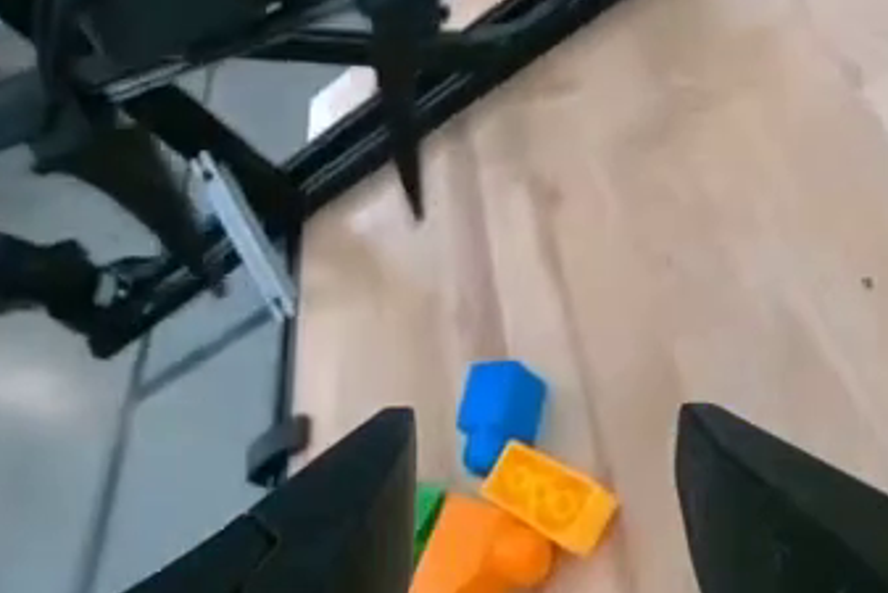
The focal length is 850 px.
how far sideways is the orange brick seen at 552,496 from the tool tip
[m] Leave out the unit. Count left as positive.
-0.033
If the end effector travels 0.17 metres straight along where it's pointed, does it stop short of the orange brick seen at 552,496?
Yes
